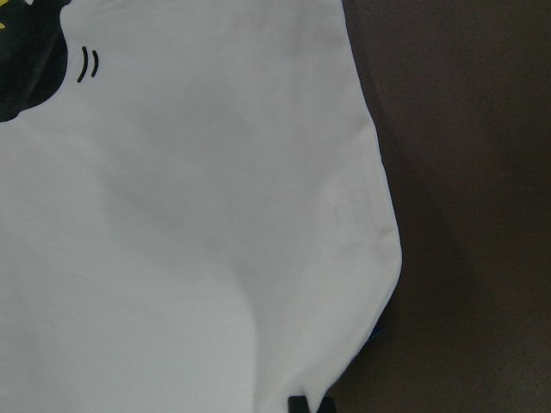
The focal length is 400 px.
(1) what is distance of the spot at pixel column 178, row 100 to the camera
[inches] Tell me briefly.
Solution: It's roughly 9.4 inches from the lens.
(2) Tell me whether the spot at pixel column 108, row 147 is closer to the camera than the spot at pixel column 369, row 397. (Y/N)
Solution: N
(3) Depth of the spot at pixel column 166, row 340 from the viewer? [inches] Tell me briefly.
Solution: That's 9.2 inches.
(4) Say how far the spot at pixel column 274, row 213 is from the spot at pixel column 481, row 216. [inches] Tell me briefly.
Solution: Estimated: 4.3 inches.
